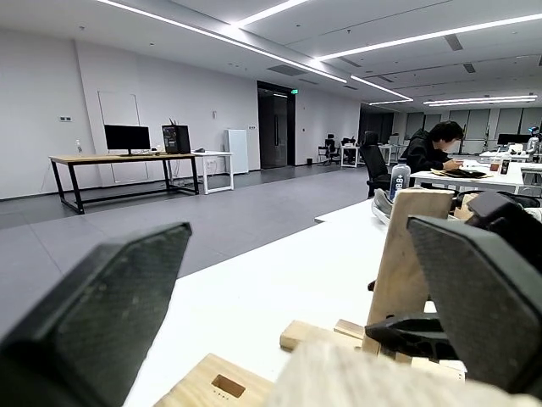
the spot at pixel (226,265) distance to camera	22 inches
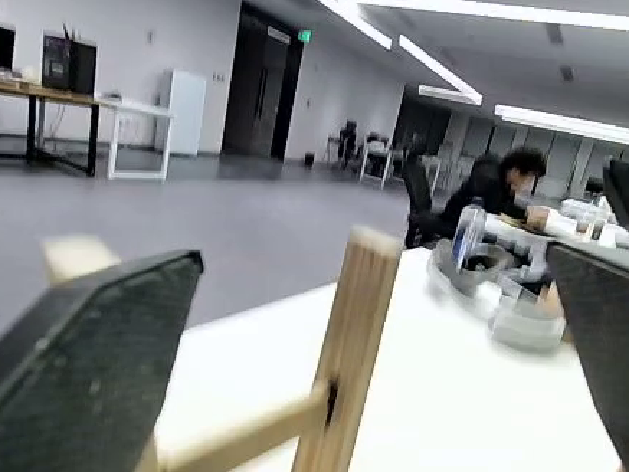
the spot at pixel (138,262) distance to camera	3 inches
